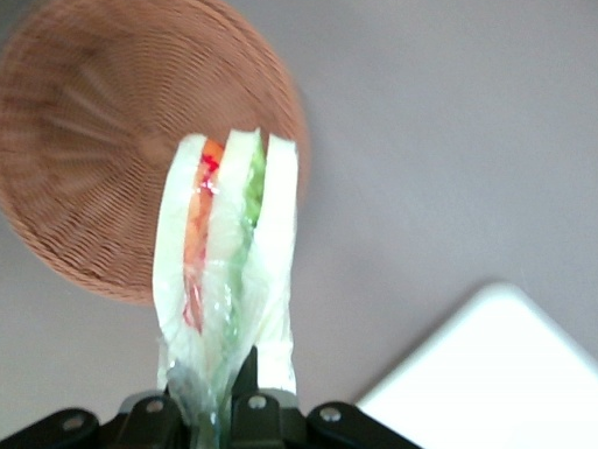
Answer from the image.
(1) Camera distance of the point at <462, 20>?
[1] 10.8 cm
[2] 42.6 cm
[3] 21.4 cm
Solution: [2] 42.6 cm
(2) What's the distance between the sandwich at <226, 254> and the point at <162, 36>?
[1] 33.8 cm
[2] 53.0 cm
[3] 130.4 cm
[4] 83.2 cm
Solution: [1] 33.8 cm
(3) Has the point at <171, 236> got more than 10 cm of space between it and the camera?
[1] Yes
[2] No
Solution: [1] Yes
